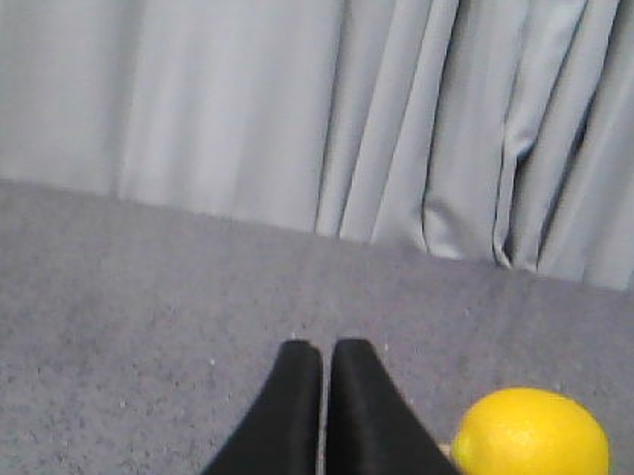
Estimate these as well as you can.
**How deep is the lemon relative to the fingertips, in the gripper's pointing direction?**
20.7cm.

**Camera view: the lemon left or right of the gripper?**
Right.

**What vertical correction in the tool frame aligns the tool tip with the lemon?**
Down: 18.4cm.

